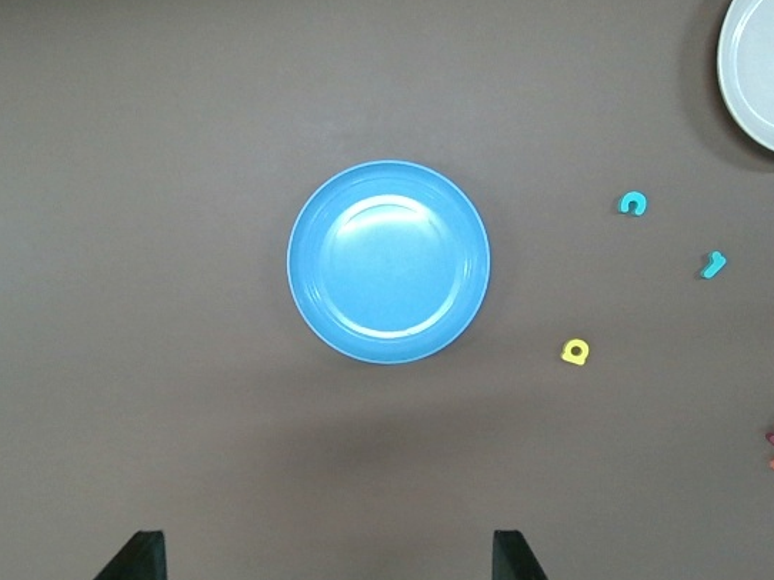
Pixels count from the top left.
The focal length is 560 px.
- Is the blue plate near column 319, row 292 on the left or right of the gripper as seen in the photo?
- Left.
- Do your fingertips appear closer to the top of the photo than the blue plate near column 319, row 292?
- No.
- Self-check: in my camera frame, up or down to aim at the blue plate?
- Up.
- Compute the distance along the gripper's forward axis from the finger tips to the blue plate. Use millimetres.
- Roughly 403 millimeters.
